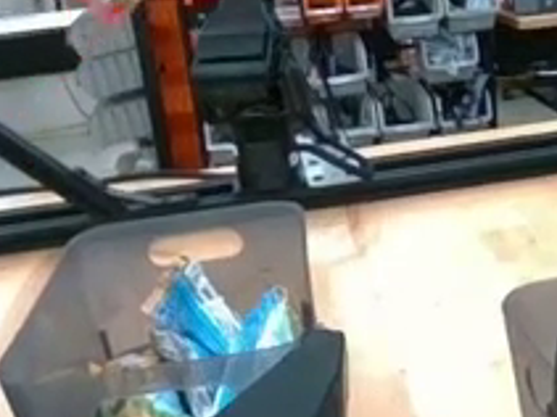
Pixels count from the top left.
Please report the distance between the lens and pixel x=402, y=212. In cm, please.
Roughly 72.2 cm.
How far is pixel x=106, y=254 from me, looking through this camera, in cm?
Roughly 53.2 cm.
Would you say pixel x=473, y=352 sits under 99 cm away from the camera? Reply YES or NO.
YES
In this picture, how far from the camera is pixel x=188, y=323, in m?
Around 0.509 m.
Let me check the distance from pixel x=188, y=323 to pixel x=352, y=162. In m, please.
I'd say 0.322 m.
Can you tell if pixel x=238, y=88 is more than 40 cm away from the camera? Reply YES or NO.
YES
